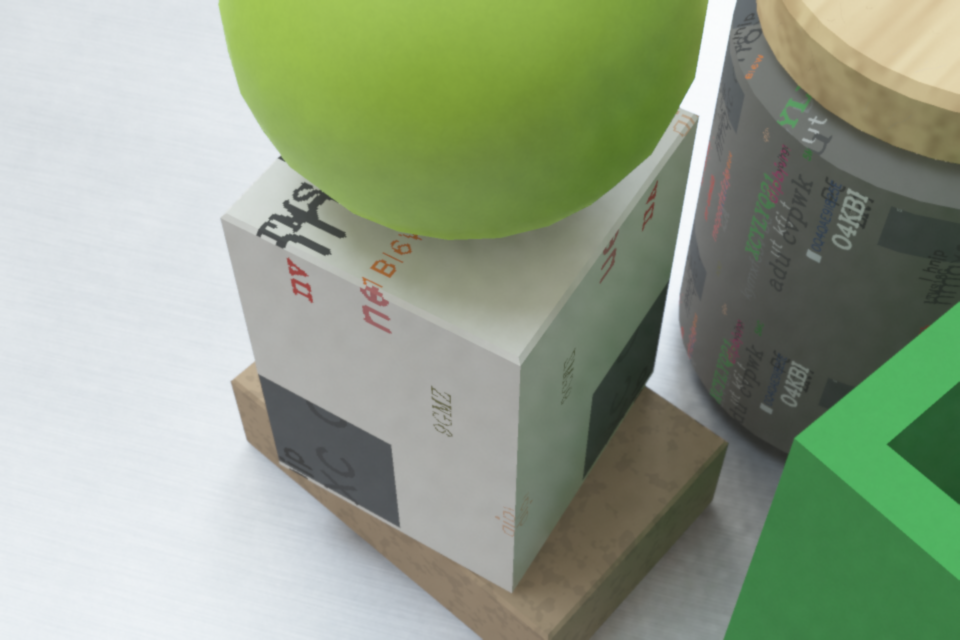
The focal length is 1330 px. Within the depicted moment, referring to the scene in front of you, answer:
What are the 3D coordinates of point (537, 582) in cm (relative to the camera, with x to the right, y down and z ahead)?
(1.1, 5.1, 25.8)

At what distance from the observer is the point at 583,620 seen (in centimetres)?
26.4

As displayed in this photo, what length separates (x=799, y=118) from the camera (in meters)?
0.235

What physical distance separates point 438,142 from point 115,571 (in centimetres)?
16.1

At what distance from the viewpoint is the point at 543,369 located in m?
0.206

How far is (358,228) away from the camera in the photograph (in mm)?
209

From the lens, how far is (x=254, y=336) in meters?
0.236

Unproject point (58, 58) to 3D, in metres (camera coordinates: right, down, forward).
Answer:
(-0.122, -0.076, 0.386)

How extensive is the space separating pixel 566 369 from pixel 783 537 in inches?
1.95

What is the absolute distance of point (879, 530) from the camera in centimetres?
16.4

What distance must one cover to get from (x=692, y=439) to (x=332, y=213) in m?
0.104

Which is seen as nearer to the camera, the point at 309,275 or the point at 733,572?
the point at 309,275

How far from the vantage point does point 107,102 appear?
0.375m

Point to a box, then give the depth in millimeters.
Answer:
(456, 352), 202 millimeters

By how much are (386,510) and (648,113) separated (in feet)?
0.370

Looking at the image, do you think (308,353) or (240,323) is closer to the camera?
(308,353)

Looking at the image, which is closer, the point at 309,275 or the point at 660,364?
the point at 309,275

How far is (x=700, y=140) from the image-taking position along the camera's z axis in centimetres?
36.5
